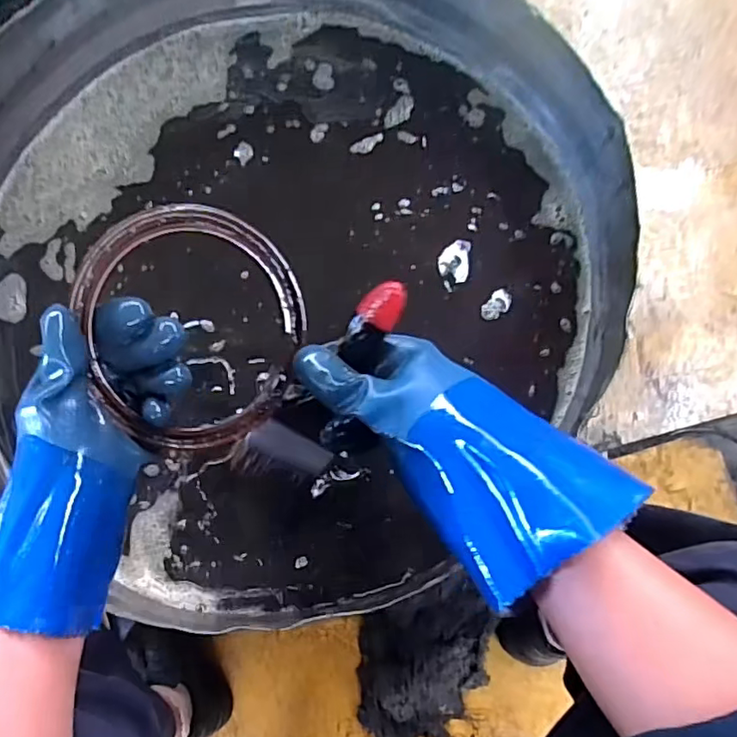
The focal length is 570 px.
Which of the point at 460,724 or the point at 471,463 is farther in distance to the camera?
the point at 460,724

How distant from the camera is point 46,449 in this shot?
0.987 feet

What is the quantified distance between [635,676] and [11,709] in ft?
1.033

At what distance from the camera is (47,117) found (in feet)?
1.754

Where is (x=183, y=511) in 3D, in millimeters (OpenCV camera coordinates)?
(-158, 122, 453)

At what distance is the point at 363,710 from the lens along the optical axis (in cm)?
66.1

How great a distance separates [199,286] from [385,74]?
0.829 ft

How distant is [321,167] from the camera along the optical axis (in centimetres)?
54.5

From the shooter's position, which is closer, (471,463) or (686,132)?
(471,463)

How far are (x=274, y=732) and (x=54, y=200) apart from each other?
0.655m

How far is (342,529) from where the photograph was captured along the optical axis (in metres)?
0.459

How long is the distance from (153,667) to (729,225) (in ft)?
2.994

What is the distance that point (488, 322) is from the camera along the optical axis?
0.515 meters

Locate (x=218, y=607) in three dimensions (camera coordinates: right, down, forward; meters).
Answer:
(-0.123, 0.195, 0.425)

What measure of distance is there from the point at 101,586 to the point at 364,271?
33.3 cm

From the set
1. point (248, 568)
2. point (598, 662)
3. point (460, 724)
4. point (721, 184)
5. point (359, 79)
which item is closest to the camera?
point (598, 662)

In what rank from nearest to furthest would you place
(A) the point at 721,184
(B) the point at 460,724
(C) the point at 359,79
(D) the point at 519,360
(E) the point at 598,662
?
(E) the point at 598,662 → (D) the point at 519,360 → (C) the point at 359,79 → (B) the point at 460,724 → (A) the point at 721,184

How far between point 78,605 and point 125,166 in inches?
15.88

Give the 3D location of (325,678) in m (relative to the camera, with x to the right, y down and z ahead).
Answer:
(-0.055, 0.403, 0.681)

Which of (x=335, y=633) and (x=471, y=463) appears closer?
(x=471, y=463)

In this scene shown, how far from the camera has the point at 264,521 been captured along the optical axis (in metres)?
0.455

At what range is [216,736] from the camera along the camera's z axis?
2.125ft

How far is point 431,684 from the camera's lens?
0.661 m
